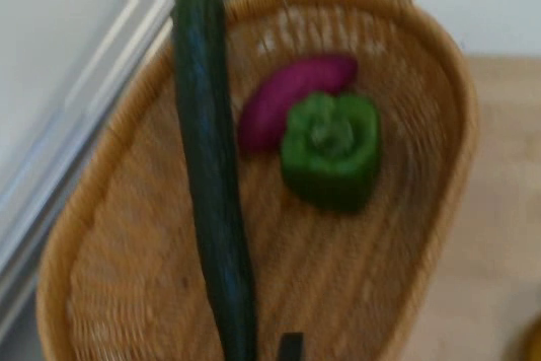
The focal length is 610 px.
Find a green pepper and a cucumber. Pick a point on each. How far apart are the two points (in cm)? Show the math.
Green pepper: pixel (331, 139), depth ≈ 40.6 cm
Cucumber: pixel (204, 105), depth ≈ 43.4 cm
Gap in the image plane ≈ 9.4 cm
Depth gap = 43.4 − 40.6 = 2.8 cm
Straight-line distance = √(gap in the image plane² + depth gap²) = √(9.4² + 2.8²) = 9.8 cm
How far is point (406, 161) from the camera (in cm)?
46.8
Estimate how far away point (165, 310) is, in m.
0.474
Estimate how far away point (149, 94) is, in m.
0.478
